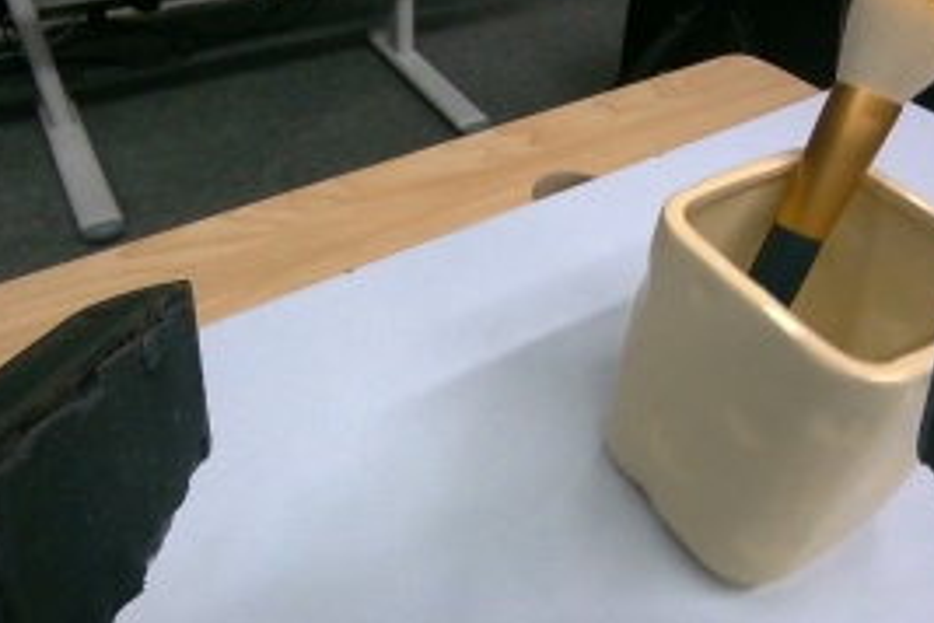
Q: Gust hitting the cream square cup on its centre-facing side: would it move right or left in the photo?
A: right
Q: Cropping in from just one edge, from which edge, top or bottom, would the cream square cup survive longer than the gold ferrule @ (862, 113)?
A: top
Q: In a coordinate system for this image where y increases upward, would the gold ferrule get a lower y value than the cream square cup?
A: no
